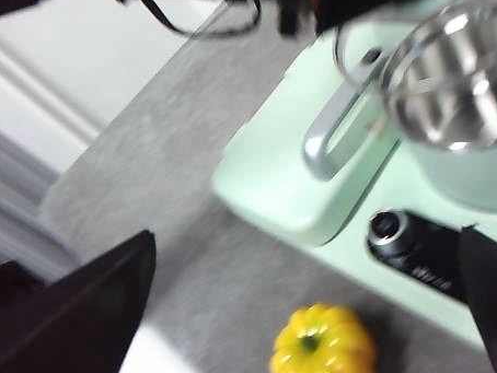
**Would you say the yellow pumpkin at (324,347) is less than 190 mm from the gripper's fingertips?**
No

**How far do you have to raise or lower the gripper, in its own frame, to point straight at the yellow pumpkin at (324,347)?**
219 mm down

